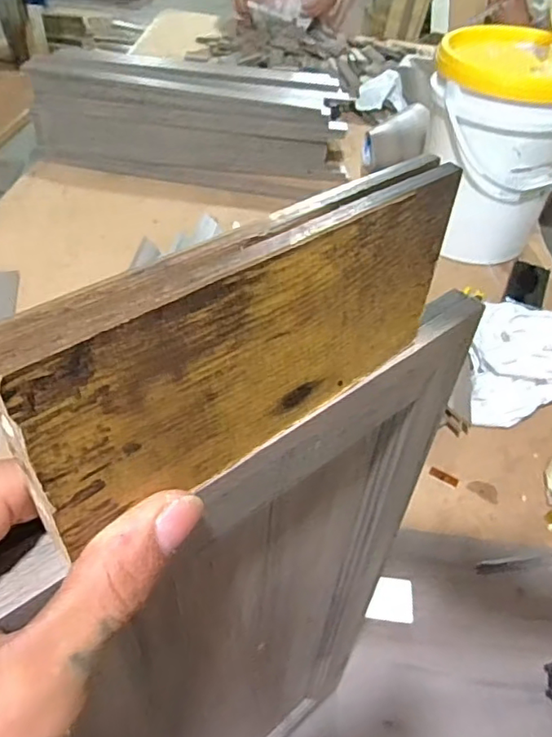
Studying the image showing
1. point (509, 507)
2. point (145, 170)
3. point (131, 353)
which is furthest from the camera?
point (145, 170)

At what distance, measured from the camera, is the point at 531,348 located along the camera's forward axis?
0.946 metres

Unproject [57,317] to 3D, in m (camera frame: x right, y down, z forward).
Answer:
(-0.046, -0.011, 0.122)

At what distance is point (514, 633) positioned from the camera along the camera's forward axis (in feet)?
2.241

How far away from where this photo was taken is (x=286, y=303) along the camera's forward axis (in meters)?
0.159

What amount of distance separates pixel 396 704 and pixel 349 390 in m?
0.554

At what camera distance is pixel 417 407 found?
0.274 meters

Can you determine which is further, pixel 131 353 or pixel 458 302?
pixel 458 302

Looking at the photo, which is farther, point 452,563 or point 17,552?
point 452,563

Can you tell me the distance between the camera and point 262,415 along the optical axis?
185 mm

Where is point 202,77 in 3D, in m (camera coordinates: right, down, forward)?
(-0.180, -0.717, 1.438)

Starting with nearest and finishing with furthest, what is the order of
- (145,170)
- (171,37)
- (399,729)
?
(399,729) → (145,170) → (171,37)

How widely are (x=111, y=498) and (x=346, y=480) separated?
165 millimetres

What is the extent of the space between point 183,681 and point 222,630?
3.3 cm

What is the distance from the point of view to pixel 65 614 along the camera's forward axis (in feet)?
0.477

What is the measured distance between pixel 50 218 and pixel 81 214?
0.205 feet

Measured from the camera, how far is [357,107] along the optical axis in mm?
1662

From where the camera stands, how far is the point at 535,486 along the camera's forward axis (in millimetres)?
841

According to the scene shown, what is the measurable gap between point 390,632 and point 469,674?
99mm

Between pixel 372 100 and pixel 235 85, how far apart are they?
1.439ft

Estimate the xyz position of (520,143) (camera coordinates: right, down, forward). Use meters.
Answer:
(0.443, -0.406, 1.027)

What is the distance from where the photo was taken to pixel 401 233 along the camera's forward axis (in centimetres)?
18.1
